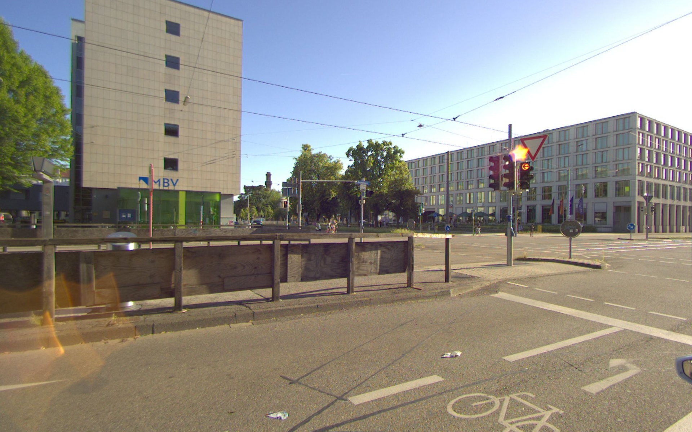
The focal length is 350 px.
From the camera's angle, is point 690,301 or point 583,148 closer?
point 690,301

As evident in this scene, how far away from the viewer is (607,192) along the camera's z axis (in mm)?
73183

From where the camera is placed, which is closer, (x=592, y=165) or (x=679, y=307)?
(x=679, y=307)

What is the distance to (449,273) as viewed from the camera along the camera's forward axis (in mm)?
9226

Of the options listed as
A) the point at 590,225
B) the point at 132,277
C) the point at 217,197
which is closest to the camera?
the point at 132,277

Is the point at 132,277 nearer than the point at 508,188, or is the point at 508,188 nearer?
the point at 132,277

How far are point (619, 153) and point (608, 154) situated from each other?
1808 mm

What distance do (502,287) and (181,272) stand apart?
21.2ft

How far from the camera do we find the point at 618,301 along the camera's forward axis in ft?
22.0

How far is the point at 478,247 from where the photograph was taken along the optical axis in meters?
18.9

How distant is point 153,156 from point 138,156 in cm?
129

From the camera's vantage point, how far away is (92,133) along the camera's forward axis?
32.4 metres

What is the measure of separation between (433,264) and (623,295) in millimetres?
5017

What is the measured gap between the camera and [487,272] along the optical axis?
958cm

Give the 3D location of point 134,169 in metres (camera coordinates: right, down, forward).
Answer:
(-20.57, -4.58, 34.18)

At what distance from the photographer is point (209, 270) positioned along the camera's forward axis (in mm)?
5309

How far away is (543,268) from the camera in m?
10.4

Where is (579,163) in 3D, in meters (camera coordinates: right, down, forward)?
(50.72, -11.69, 77.96)

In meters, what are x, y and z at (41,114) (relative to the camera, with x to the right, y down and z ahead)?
(-22.53, -7.34, 26.08)

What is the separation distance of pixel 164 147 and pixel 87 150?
6.33 meters

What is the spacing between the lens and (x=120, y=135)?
33.6m

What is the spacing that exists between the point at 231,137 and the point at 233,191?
5.62 metres

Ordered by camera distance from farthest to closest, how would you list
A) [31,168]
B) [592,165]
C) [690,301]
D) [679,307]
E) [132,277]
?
[592,165] > [31,168] > [690,301] > [679,307] > [132,277]
